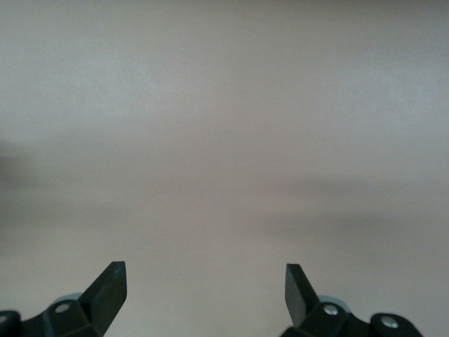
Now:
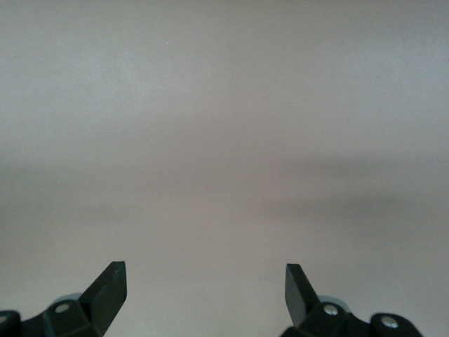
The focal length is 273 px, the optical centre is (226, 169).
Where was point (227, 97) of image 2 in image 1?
[235, 103]
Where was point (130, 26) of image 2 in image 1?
[148, 31]
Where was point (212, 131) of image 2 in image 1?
[219, 135]
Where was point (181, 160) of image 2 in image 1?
[187, 161]
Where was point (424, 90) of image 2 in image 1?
[417, 107]
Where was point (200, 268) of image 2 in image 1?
[199, 268]
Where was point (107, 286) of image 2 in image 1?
on the gripper
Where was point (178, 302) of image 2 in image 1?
[175, 302]
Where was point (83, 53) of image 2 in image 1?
[101, 53]
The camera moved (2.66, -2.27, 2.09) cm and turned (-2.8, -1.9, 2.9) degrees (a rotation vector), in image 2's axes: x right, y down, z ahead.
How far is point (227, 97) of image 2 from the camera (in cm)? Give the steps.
Match in image 1: (235, 103)
Lens distortion: small
With the camera's turn undone = (235, 103) rotated by (2.8, 1.9, -2.9) degrees = (241, 88)
Parallax in x = 241 - 227 = 14 px
Pixels from centre = 241 - 226 = 15 px
Depth = (focal length * move right - pixels from centre * move ahead) / parallax = (273 * 2.66 - 15 * 2.09) / 14 = (726.18 - 31.35) / 14 = 694.83 / 14 = 49.6 cm
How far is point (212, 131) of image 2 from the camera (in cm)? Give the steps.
Match in image 1: (219, 135)
Lens distortion: small
With the camera's turn undone = (219, 135) rotated by (2.8, 1.9, -2.9) degrees = (226, 122)
Parallax in x = 226 - 212 = 14 px
Pixels from centre = 226 - 226 = 0 px
Depth = (focal length * move right - pixels from centre * move ahead) / parallax = (273 * 2.66 - 0 * 2.09) / 14 = (726.18 - 0) / 14 = 726.18 / 14 = 51.9 cm
